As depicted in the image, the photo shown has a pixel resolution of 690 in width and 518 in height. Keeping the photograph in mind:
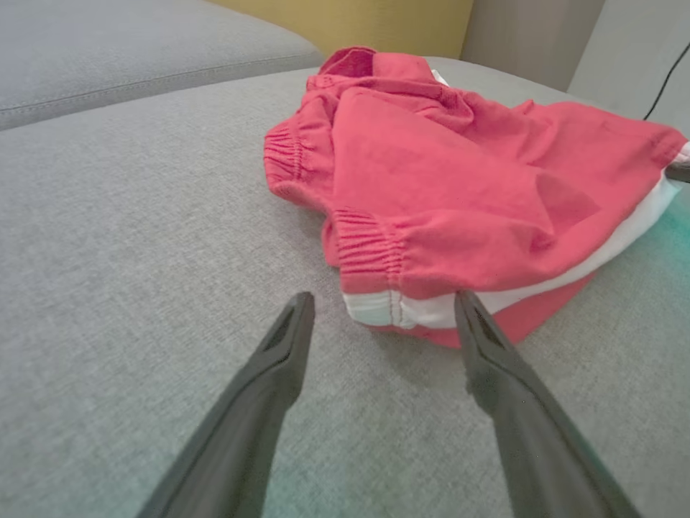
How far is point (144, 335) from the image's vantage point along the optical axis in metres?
0.126

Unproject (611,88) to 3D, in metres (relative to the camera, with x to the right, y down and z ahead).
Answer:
(0.682, -0.441, 0.835)

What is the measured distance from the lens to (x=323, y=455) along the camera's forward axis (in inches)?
3.86

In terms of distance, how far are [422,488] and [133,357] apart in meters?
0.100

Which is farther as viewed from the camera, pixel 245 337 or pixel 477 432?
pixel 245 337

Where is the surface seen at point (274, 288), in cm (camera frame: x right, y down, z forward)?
(-2.8, 1.2, 14.4)

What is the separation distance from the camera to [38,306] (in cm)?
13.4

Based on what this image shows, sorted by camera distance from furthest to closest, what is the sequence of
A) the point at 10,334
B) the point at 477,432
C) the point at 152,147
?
1. the point at 152,147
2. the point at 10,334
3. the point at 477,432

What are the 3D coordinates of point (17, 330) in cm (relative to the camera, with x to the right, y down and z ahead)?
(-11.2, 2.5, 12.6)

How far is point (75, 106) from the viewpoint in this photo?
16.65 inches

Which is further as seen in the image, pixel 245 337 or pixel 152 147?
pixel 152 147

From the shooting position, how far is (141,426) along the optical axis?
10.4 cm

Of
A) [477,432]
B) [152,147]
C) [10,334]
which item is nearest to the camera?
[477,432]

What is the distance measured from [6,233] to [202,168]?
0.297ft

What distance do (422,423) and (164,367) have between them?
85 millimetres

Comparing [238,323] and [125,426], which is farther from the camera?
[238,323]

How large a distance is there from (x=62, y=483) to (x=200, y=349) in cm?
4.8

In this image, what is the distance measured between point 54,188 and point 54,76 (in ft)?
1.127

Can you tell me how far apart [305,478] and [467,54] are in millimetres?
946

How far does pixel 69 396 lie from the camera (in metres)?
0.110

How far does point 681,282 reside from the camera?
166 millimetres

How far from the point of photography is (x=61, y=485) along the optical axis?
9.2 centimetres

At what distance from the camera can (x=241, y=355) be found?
12.1 centimetres
